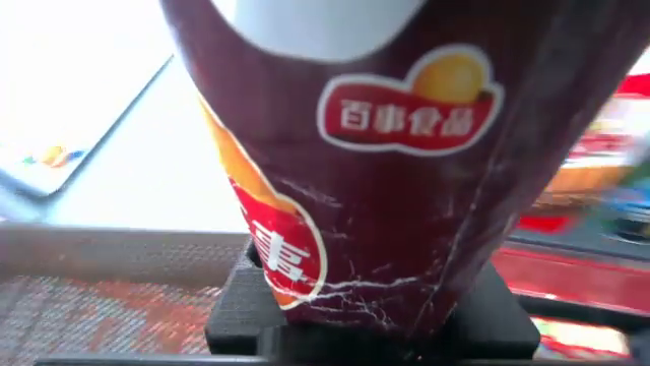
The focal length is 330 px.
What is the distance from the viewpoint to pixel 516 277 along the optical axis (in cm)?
28.1

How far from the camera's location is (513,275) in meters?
0.28
